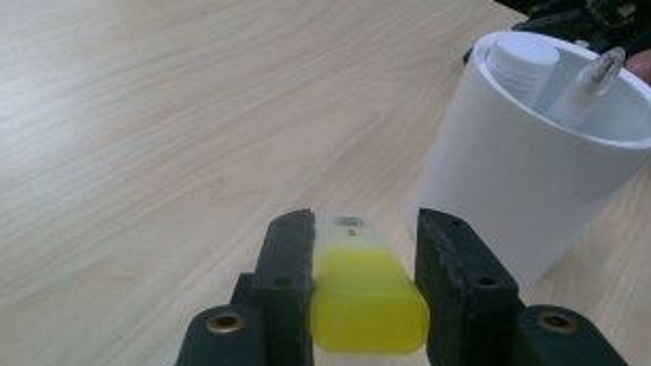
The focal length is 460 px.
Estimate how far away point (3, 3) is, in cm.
32.3
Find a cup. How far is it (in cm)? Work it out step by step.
Pixel: (522, 175)
Opposite edges: (446, 114), (611, 196)
Apparent size = √((611 − 446)² + (196 − 114)²) = 184 px
Real size ≈ 7.6 cm
Distance from the camera = focal length × real size ÷ apparent size = 460 × 7.6 ÷ 184 = 19.0 cm
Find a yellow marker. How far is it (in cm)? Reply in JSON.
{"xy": [369, 307], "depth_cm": 8.6}
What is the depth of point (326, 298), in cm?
8.6
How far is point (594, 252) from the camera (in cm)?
26.7
